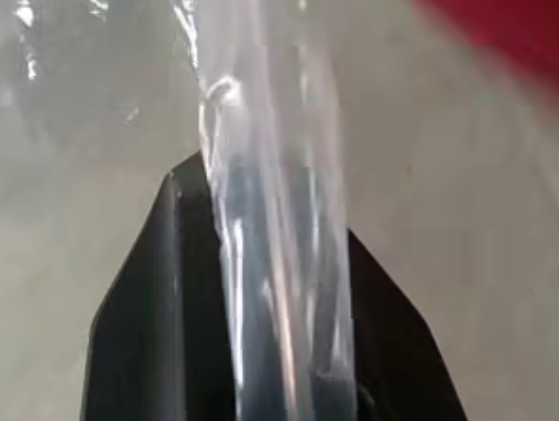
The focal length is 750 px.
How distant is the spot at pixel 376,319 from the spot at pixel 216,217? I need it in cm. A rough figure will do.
Roughly 2cm
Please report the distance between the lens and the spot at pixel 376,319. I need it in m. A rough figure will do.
Roughly 0.08m
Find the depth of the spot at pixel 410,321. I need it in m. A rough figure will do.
Roughly 0.08m
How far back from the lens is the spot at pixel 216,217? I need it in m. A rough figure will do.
Roughly 0.08m
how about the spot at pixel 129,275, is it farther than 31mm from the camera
Yes
